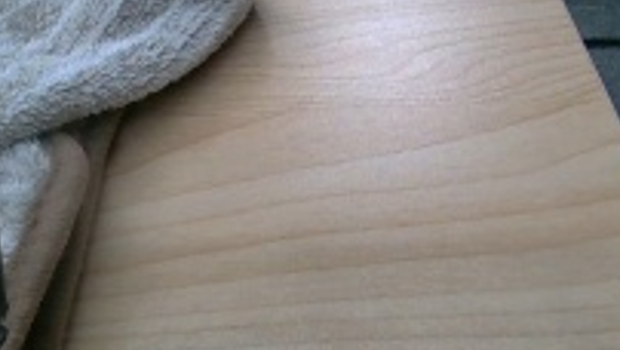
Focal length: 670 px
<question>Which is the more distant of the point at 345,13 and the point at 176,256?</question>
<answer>point at 345,13</answer>
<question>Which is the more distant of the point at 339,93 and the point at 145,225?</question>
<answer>point at 339,93</answer>
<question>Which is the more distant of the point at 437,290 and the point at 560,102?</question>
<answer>point at 560,102</answer>
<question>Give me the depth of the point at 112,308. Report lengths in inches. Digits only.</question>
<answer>5.8</answer>
